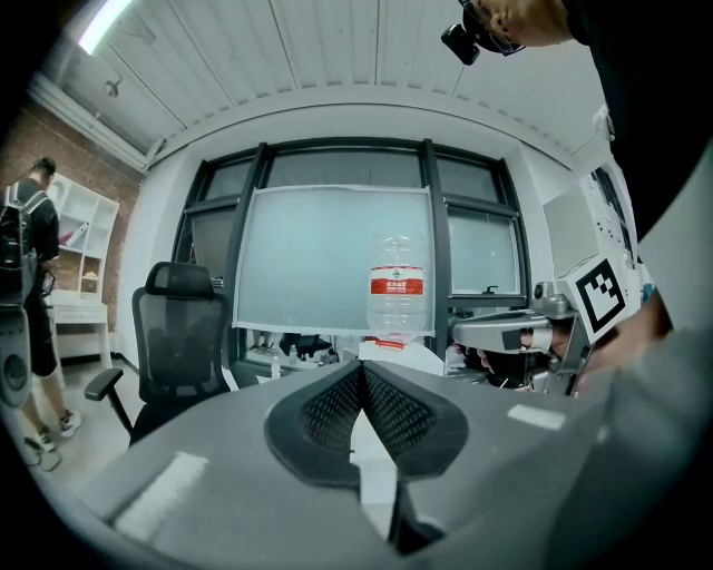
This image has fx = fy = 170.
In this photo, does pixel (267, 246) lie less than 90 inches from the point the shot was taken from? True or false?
True
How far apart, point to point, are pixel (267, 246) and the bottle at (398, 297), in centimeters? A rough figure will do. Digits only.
117
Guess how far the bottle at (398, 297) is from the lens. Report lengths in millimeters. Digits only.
568
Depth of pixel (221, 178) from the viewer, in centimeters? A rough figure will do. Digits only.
142
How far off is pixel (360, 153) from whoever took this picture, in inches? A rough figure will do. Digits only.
56
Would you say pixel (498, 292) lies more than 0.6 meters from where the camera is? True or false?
True
